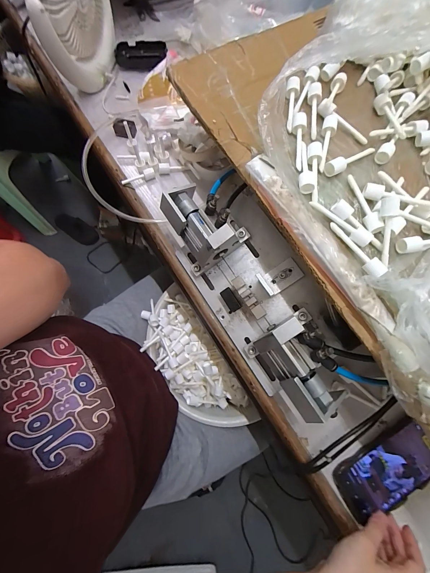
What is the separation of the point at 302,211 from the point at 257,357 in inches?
8.70

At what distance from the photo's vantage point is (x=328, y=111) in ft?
1.126

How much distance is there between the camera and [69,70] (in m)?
0.487

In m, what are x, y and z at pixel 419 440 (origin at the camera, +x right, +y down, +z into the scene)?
(0.312, 0.235, 0.384)

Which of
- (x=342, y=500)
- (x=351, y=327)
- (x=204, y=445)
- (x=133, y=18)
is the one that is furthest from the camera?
(x=133, y=18)

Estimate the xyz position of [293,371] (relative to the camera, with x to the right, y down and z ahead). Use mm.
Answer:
(101, 110, 325)

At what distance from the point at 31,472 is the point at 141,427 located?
18.5 centimetres

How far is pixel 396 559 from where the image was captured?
0.315 metres

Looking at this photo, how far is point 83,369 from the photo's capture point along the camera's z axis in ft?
0.893

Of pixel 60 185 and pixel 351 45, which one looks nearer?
pixel 351 45

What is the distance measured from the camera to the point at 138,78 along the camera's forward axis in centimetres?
55.5

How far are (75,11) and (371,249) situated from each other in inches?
24.27

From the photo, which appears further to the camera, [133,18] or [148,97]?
[133,18]

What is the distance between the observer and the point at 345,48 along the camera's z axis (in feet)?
0.965

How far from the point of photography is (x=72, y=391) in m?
0.251

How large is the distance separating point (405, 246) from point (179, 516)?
1214 mm

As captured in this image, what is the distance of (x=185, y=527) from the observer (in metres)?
0.936

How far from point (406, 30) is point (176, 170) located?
36.8 cm

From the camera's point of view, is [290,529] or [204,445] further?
[290,529]

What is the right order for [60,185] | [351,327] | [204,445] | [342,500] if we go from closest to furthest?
1. [351,327]
2. [342,500]
3. [204,445]
4. [60,185]

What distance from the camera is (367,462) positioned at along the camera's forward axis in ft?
1.221

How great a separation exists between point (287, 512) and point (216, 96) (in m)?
1.256

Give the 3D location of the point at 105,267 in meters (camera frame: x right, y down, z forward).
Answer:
(-0.517, -0.091, 1.193)
